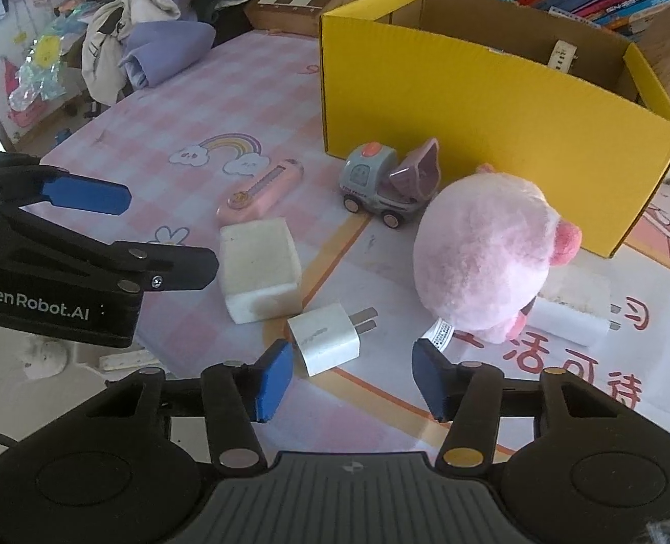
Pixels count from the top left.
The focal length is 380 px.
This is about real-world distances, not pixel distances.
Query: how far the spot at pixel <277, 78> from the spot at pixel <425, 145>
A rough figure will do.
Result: 25 centimeters
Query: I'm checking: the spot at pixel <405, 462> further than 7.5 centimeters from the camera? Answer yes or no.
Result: no
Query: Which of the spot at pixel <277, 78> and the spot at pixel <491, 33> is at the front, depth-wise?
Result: the spot at pixel <491, 33>
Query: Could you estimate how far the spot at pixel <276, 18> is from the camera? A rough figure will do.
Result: 47 centimeters
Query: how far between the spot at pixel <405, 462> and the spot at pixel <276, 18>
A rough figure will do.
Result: 58 centimeters
